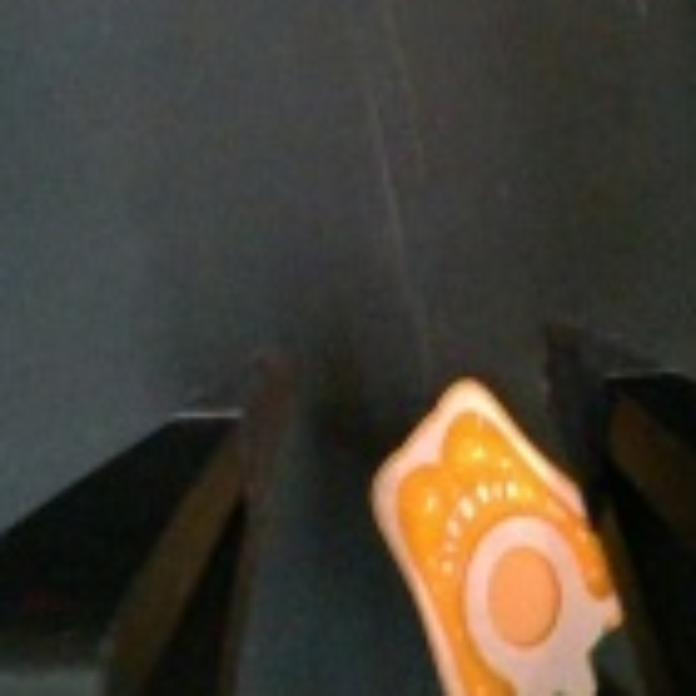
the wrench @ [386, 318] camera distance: Wrench not found.
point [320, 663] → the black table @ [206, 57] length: 11.7 cm.
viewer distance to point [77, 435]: 18.7 cm.
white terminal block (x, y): No white terminal block in view.
